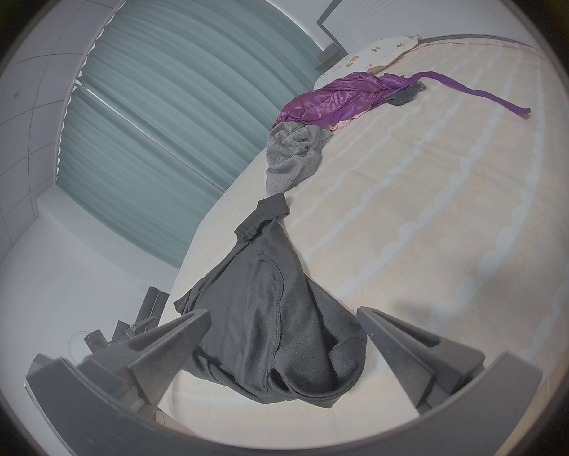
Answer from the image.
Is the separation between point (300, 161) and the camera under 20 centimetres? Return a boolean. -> false
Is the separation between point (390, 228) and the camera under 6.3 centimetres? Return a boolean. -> false
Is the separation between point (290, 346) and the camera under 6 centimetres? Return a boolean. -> false
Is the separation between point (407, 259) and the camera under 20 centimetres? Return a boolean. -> true
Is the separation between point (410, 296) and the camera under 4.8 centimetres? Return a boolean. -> false
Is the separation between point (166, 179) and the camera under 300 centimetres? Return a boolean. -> true
